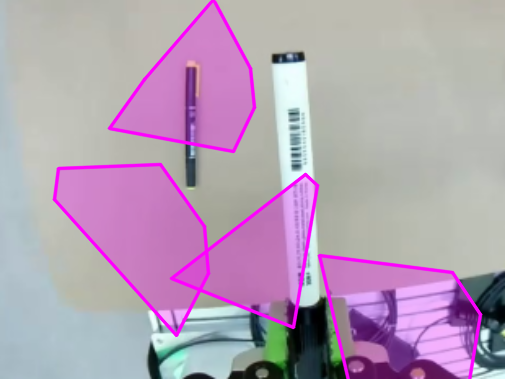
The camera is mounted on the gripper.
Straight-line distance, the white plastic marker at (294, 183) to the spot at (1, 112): 162.9 cm.
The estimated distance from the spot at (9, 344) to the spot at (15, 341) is 6.2 cm.
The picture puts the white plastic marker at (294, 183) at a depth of 11.7 cm.
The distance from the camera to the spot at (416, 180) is 38.9 cm.
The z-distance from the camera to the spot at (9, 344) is 159.5 cm.
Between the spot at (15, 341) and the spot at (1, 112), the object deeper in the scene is the spot at (15, 341).
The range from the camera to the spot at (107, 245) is 44.9 cm.
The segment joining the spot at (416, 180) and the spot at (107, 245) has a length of 36.4 cm.
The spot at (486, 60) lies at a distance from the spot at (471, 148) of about 9.9 cm.
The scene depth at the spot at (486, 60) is 35.0 cm.
